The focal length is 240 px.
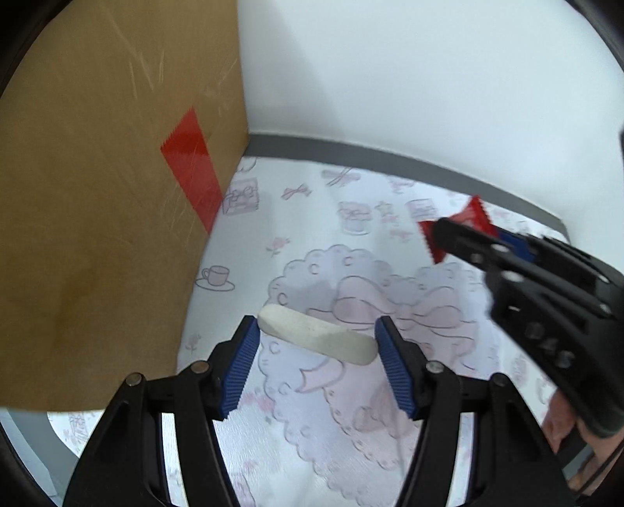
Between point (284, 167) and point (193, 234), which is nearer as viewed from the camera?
point (193, 234)

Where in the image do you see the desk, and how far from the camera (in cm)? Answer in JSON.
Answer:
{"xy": [312, 242], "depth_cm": 21.1}

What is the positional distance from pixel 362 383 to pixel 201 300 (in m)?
0.146

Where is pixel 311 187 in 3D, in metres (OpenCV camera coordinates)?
(-0.007, -0.072, 0.237)

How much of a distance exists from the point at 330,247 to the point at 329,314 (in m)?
0.059

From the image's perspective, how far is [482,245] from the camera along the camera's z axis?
3.70 inches

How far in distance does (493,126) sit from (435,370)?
0.958 ft

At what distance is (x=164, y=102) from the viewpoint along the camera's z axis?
89mm

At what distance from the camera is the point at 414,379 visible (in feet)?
0.229

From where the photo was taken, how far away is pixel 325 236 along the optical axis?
21.4 centimetres

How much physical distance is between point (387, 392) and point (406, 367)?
11.1 cm

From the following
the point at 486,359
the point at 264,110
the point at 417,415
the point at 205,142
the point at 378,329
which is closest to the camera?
the point at 417,415

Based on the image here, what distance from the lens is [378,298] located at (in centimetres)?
19.4

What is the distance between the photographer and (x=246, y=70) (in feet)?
0.615

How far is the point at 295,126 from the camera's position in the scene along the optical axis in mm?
260

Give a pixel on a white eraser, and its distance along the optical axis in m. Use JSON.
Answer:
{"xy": [317, 339], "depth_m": 0.113}

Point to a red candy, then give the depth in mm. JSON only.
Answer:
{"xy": [474, 215], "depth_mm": 119}

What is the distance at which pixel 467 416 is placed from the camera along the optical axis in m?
0.151

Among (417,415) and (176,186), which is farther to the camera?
(176,186)

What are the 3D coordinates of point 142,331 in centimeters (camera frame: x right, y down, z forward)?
(-10.6, 4.4, 11.0)
